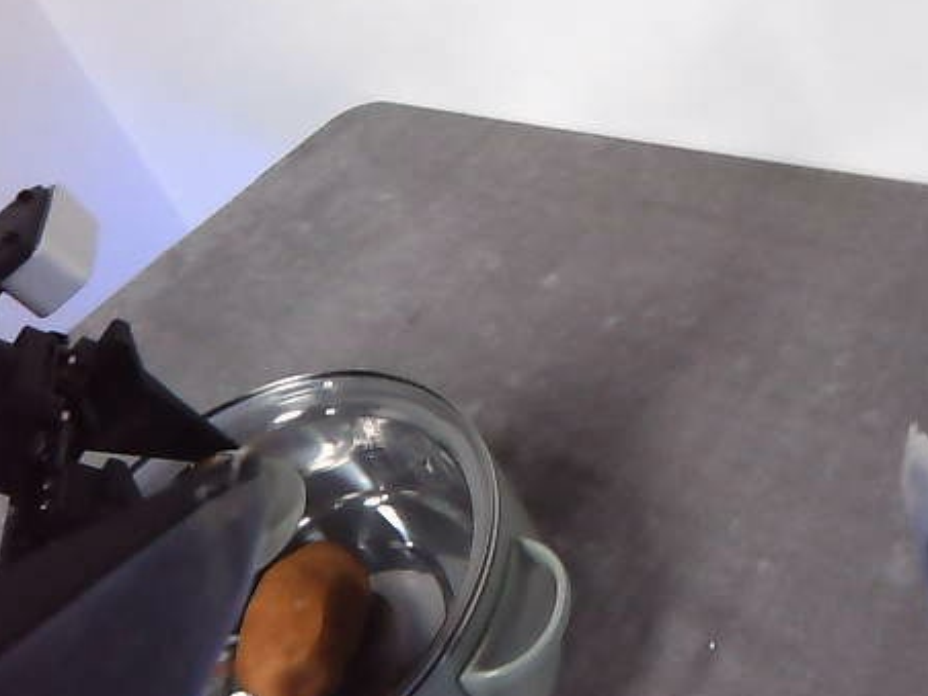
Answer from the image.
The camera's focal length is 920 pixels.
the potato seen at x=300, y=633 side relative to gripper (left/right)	Left.
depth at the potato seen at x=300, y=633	18.2 inches.
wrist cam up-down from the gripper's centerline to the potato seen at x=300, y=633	9.9 inches down.
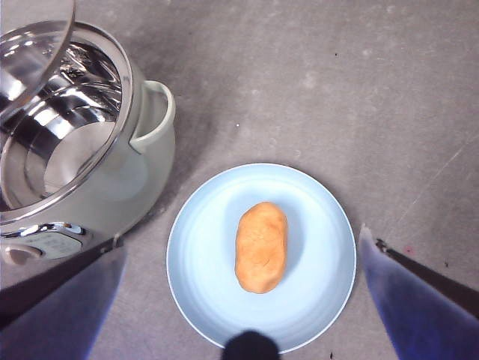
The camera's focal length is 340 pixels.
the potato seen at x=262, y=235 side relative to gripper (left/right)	Right.
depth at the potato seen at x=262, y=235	12.9 inches.
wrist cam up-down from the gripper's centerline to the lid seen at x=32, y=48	2.8 inches up.
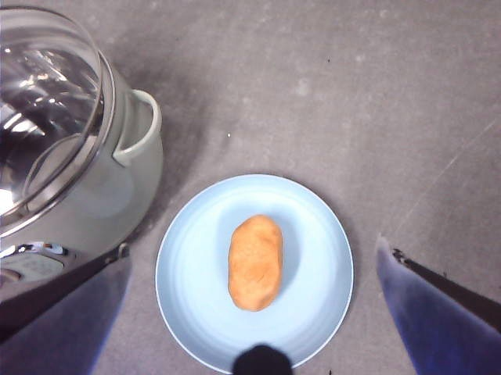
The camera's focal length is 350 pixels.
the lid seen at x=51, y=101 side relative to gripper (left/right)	Left.
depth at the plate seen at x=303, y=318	13.9 inches.
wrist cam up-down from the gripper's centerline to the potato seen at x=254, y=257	4.2 inches down.
